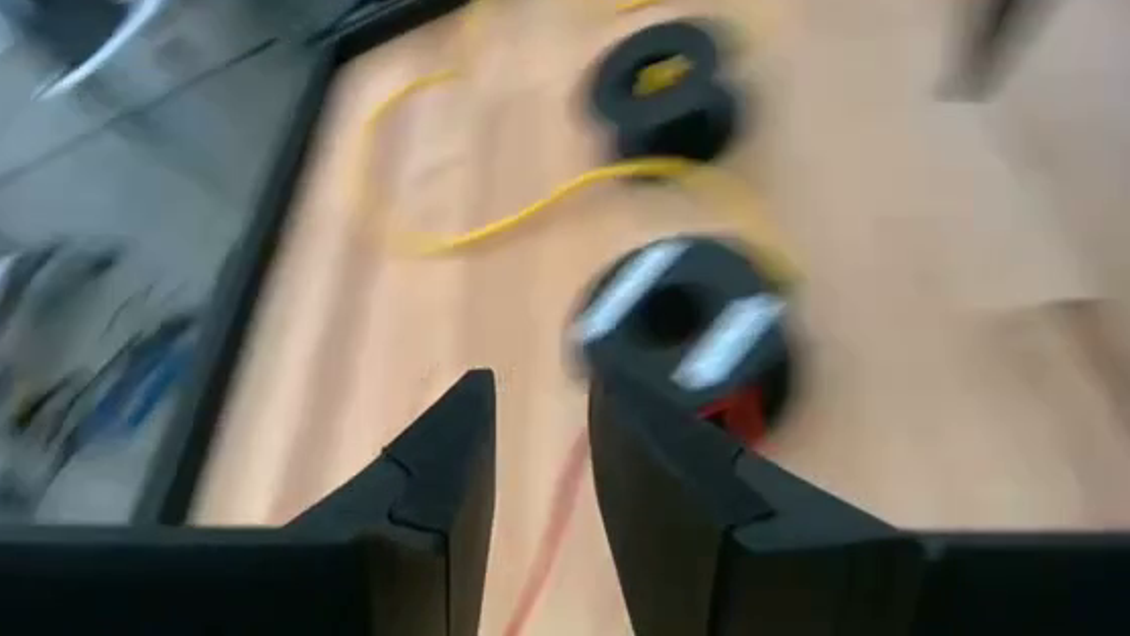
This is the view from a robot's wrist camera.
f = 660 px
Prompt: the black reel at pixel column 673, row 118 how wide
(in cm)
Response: About 6.1 centimeters across.

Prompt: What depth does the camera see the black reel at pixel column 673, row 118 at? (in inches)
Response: It's 10.5 inches away.

